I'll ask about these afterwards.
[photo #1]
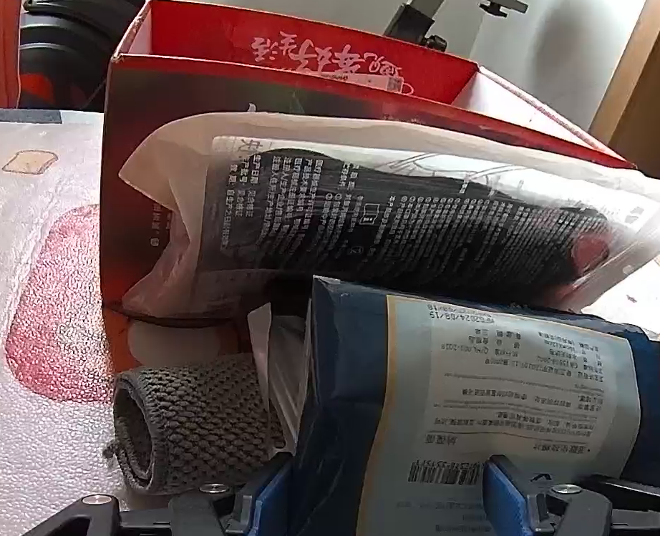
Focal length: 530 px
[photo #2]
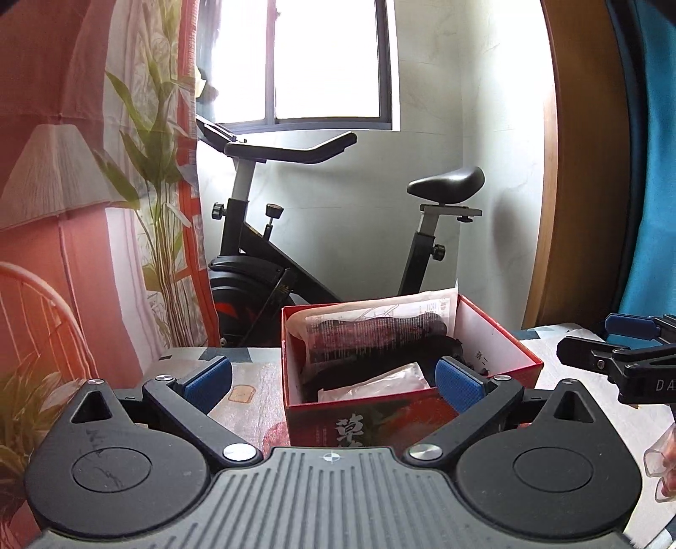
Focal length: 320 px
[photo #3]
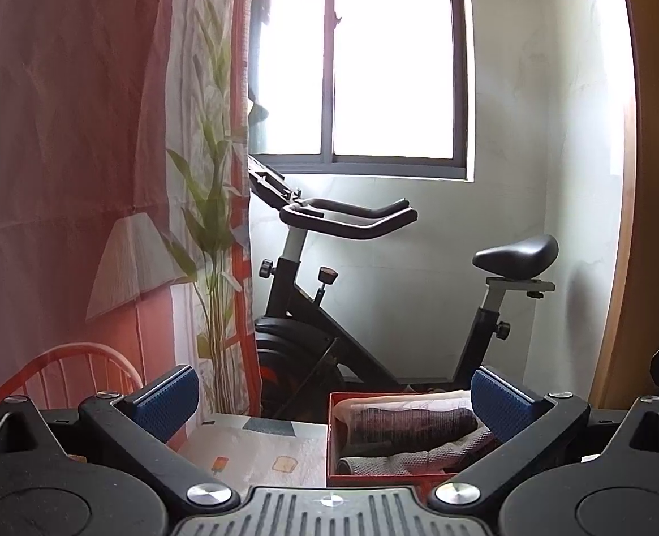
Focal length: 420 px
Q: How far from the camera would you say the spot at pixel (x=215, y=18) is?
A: about 73.9 centimetres
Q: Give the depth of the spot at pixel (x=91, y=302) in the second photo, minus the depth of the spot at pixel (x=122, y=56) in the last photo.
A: -11.3 centimetres
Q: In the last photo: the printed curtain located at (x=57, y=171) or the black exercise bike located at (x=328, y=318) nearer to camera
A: the printed curtain
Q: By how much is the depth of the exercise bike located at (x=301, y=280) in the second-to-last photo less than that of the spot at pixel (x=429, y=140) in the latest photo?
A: 50.1 centimetres
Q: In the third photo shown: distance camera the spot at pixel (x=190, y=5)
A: about 63.1 centimetres
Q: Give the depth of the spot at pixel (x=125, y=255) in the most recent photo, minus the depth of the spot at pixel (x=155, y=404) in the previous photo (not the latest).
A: 46.6 centimetres
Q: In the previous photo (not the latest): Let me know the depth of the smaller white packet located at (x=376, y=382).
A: about 38.6 centimetres
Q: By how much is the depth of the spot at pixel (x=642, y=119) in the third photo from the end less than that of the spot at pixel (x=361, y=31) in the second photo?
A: 39.4 centimetres
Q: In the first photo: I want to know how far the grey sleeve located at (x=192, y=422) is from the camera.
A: about 16.7 centimetres
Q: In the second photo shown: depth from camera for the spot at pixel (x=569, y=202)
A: about 58.0 centimetres
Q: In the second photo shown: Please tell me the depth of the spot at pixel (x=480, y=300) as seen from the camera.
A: about 106.1 centimetres
